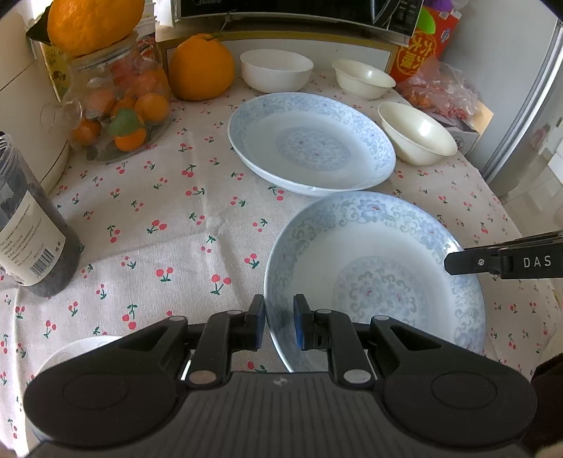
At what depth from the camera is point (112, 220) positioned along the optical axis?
20.3 cm

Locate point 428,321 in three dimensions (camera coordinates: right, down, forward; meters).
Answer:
(0.115, 0.063, 0.172)

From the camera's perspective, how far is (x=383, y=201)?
199mm

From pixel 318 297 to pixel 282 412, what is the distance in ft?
0.416

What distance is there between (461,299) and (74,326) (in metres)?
0.303

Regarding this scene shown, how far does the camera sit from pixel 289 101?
0.991 feet

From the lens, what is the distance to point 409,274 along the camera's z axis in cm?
19.1

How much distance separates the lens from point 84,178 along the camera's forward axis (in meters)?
0.227

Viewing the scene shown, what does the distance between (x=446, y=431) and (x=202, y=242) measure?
196 millimetres

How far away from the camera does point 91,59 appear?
0.501ft

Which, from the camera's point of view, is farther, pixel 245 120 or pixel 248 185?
pixel 245 120

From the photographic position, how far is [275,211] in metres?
0.229

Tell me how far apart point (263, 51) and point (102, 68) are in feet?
0.906

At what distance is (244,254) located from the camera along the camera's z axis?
0.660 feet

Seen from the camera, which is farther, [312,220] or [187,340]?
[312,220]

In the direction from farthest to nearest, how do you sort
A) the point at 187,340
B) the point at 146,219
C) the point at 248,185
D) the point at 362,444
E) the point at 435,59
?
the point at 435,59 > the point at 248,185 > the point at 146,219 > the point at 187,340 > the point at 362,444

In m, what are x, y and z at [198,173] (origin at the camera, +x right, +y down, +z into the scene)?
(-0.078, -0.064, 0.243)
